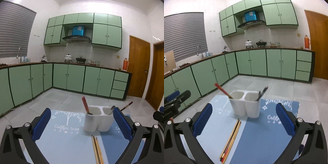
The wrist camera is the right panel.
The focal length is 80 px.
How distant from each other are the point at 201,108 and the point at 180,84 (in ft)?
1.99

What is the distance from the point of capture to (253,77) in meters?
2.18

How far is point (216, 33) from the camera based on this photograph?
6.710 feet

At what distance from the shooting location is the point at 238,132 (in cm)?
30.0

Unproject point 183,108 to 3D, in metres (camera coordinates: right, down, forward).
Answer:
(-1.234, 0.512, 1.093)

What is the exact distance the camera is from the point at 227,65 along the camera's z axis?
1970 millimetres

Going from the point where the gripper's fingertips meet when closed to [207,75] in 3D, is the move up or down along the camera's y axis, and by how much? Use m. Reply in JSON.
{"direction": "up", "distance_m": 0.178}

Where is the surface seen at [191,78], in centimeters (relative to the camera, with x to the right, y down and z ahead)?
(-104.9, -6.1, 121.0)

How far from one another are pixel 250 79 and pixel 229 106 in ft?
5.35

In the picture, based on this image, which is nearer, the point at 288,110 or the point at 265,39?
the point at 288,110

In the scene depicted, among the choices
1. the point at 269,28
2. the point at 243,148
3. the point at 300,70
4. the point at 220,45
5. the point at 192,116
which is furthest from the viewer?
the point at 220,45

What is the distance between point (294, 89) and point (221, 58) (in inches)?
70.01

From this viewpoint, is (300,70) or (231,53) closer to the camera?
(300,70)

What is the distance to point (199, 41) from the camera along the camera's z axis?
1627mm

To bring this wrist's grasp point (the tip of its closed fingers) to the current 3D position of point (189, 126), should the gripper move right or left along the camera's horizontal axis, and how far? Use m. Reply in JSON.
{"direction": "left", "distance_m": 0.054}

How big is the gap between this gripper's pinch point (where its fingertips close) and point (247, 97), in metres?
0.24

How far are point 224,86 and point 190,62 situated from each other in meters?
1.11

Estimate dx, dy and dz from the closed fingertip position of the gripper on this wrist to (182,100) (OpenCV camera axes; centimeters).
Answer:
(-13.8, 0.4, -0.3)

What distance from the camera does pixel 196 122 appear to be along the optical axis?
0.202 feet

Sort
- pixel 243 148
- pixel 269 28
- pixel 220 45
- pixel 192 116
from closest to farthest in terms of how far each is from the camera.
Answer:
pixel 243 148
pixel 192 116
pixel 269 28
pixel 220 45

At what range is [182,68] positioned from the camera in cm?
103.6

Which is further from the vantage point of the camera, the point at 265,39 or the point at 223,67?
the point at 265,39

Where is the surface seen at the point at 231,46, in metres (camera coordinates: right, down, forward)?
(-0.552, -1.346, 2.690)

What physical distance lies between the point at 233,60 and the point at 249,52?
532 millimetres

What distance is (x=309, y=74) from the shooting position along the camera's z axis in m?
1.32

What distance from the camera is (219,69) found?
177.0 cm

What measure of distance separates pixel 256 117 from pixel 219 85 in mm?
1612
